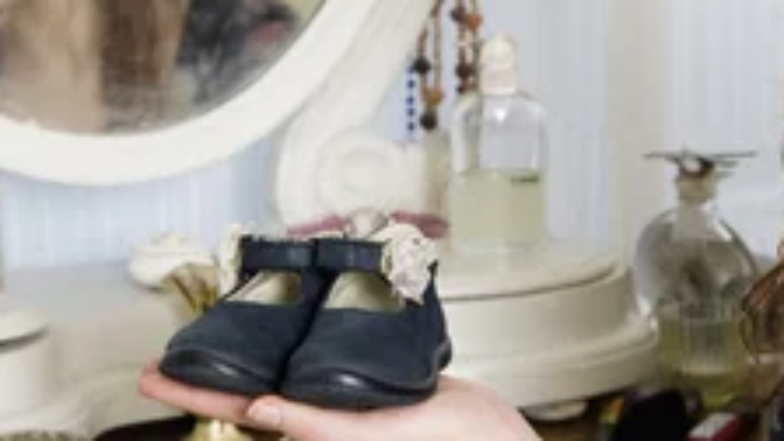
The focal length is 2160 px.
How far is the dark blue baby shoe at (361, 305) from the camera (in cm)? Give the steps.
Opposite edges: (389, 221), (389, 409)
True size across the line of sight ≈ 10.3 cm
Size in the image = 409 − 221 = 188 px
Depth = focal length × true size / size in the image = 2160 × 10.3 / 188 = 118.3 cm
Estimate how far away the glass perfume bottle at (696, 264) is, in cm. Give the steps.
Opposite edges: (700, 151), (700, 404)
True size across the line of sight ≈ 19.7 cm
Size in the image = 404 − 151 = 253 px
Depth = focal length × true size / size in the image = 2160 × 19.7 / 253 = 168.2 cm
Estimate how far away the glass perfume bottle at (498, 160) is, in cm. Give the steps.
Opposite edges: (498, 34), (498, 259)
True size across the line of sight ≈ 17.7 cm
Size in the image = 259 − 34 = 225 px
Depth = focal length × true size / size in the image = 2160 × 17.7 / 225 = 169.9 cm
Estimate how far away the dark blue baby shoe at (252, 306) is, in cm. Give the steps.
Opposite edges: (288, 237), (211, 392)
True size across the line of sight ≈ 9.8 cm
Size in the image = √((288 − 211)² + (392 − 237)²) = 173 px
Depth = focal length × true size / size in the image = 2160 × 9.8 / 173 = 122.4 cm
